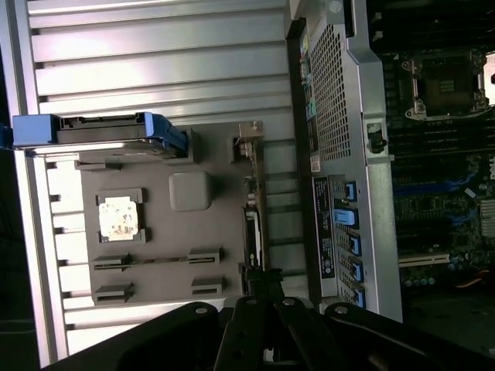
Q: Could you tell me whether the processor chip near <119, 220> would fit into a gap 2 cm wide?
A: No
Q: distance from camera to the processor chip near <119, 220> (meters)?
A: 0.347
